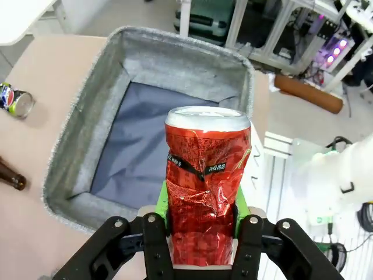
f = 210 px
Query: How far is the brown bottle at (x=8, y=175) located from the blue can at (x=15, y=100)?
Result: 13.9cm.
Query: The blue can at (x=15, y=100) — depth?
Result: 29.8cm.
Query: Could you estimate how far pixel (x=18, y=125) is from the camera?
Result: 33.1cm.
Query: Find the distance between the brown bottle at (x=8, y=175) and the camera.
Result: 26.2cm.
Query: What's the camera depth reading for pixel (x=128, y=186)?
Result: 30.2cm.
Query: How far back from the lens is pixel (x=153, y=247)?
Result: 8.8cm.
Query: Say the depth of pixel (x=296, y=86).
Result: 144.6cm.
